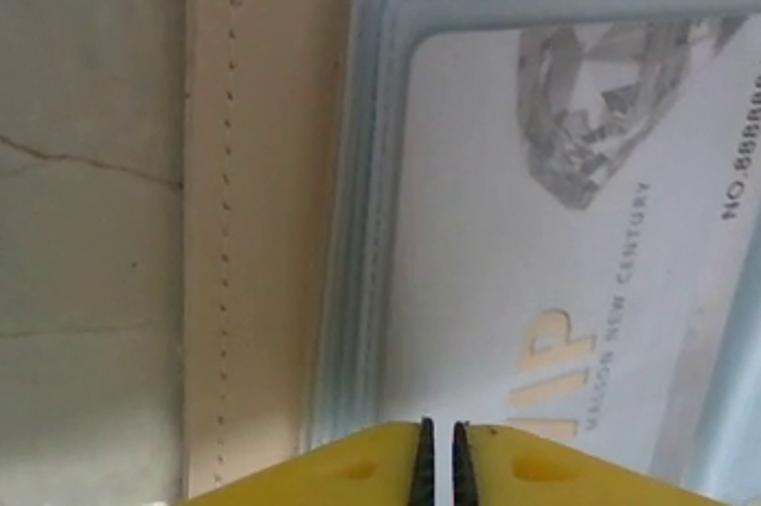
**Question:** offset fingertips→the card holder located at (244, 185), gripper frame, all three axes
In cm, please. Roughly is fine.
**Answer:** 2 to the left, then 3 up, then 1 forward

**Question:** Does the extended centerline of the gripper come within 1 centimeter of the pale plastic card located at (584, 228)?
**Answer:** no

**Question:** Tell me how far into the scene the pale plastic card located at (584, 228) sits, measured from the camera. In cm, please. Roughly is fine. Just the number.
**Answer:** 11

